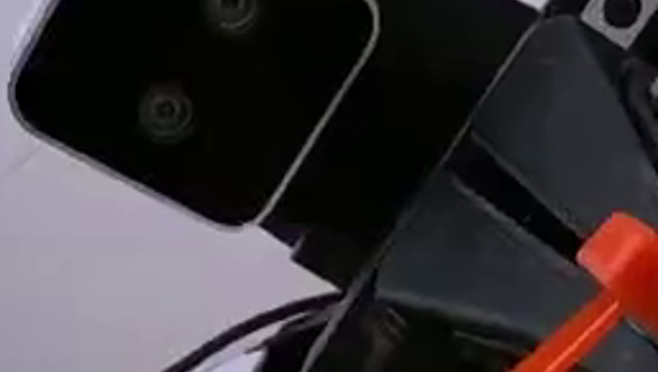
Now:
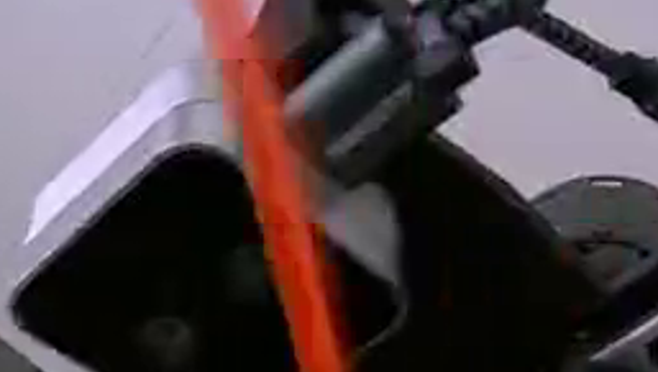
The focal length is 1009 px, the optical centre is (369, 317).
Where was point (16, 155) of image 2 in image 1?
out of view
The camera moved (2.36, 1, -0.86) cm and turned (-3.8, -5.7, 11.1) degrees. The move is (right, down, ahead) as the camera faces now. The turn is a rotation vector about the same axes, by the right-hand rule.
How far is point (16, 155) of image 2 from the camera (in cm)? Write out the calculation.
Match in image 1: out of view, so can't triangulate
Estimated depth ~ 83.2 cm
